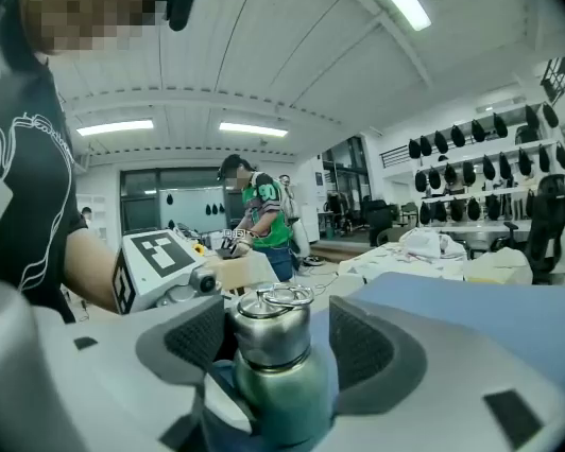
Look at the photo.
distant one of the spot at pixel [247, 279], the spot at pixel [236, 207] = spot at pixel [236, 207]
distance from camera to the spot at pixel [343, 197] (m) = 4.87
the spot at pixel [291, 118] distance from lens (m) = 2.33
the spot at pixel [374, 223] camera distance (m) = 2.44
the spot at pixel [285, 110] observed depth (m) = 2.26
lens-to-spot at pixel [210, 213] distance (m) = 3.74
